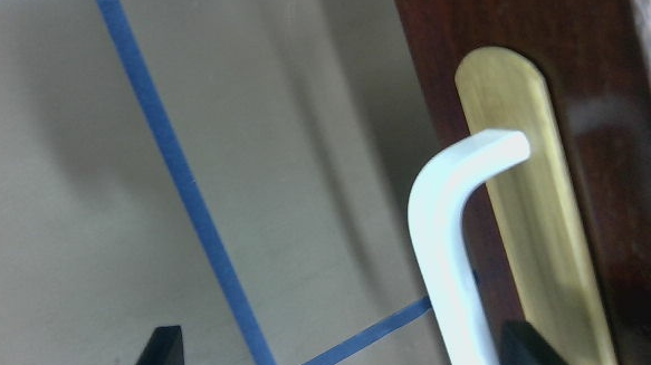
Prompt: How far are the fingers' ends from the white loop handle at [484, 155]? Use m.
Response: Approximately 0.07 m.

